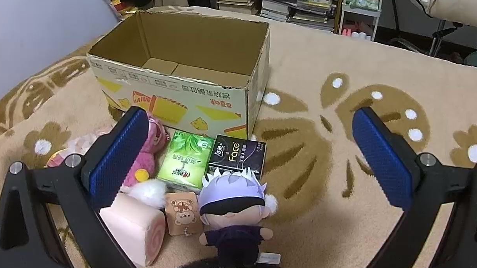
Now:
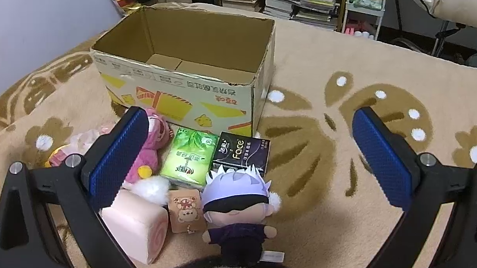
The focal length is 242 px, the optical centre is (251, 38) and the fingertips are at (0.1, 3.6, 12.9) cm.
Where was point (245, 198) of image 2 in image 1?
[241, 201]
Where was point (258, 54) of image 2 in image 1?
[252, 56]
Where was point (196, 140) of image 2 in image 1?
[192, 143]
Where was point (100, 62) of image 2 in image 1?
[96, 66]
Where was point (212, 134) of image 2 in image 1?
[208, 137]
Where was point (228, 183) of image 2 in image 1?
[224, 185]
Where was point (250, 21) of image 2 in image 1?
[244, 24]
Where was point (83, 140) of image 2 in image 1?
[81, 144]
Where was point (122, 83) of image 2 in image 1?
[119, 87]
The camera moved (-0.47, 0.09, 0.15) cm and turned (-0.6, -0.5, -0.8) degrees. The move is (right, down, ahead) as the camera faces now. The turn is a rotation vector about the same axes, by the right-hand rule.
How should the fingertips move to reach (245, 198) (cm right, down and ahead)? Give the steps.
In image 1: (241, 201)
Lens distortion: too large to triangulate
Estimated depth ≈ 19.4 cm
Right of the camera ≈ -0.5 cm
Down from the camera ≈ 15.3 cm
Offset = (right, down, depth) − fingertips = (-0.5, 15.3, 19.4) − (0.1, 3.6, 12.9) = (-0.6, 11.7, 6.5) cm
Between the fingers? no
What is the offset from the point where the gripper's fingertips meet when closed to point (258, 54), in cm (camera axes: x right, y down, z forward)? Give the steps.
In image 1: (252, 56)
Lens distortion: small
Without the rotation = (252, 56) rotated by (0.6, 0.5, 0.8) degrees = (254, 53)
Disparity in x = 254 − 258 = -4 px, too small to triangulate
Estimated depth ≈ 38.8 cm
Right of the camera = (x − centre x) × depth / focal length = (258 − 251) × 38.8 / 242 = 1.1 cm
Down from the camera = (y − centre y) × depth / focal length = (54 − 38) × 38.8 / 242 = 2.6 cm
Offset = (right, down, depth) − fingertips = (1.1, 2.6, 38.8) − (0.1, 3.6, 12.9) = (1.0, -1.0, 25.9) cm
Between the fingers? no
